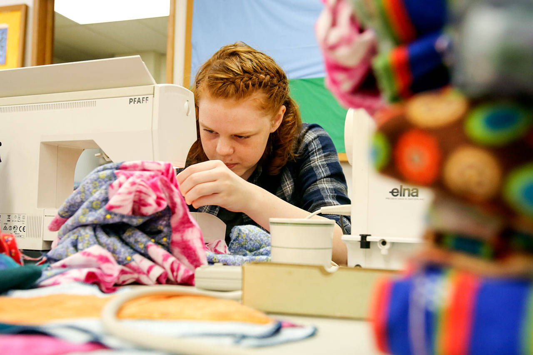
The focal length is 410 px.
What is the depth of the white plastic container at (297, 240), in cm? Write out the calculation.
Edge pixels: (270, 244), (332, 244)
Physical size ≈ 7.3 cm
Size in the image = 332 − 270 = 62 px
Distance = focal length × physical size ÷ size in the image = 410 × 7.3 ÷ 62 = 48.3 cm
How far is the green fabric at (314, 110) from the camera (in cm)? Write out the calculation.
Edge pixels: (290, 79), (344, 152)
Physical size ≈ 42.2 cm
Size in the image = √((344 − 290)² + (152 − 79)²) = 91 px
Distance = focal length × physical size ÷ size in the image = 410 × 42.2 ÷ 91 = 190.1 cm
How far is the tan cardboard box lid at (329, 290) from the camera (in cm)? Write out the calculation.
Edge pixels: (246, 263), (395, 274)
Physical size ≈ 13.8 cm
Size in the image = √((395 − 246)² + (274 − 263)²) = 149 px
Distance = focal length × physical size ÷ size in the image = 410 × 13.8 ÷ 149 = 38.0 cm
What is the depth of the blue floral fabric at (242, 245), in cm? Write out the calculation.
Edge pixels: (206, 251), (270, 248)
Physical size ≈ 10.3 cm
Size in the image = √((270 − 206)² + (251 − 248)²) = 64 px
Distance = focal length × physical size ÷ size in the image = 410 × 10.3 ÷ 64 = 66.0 cm
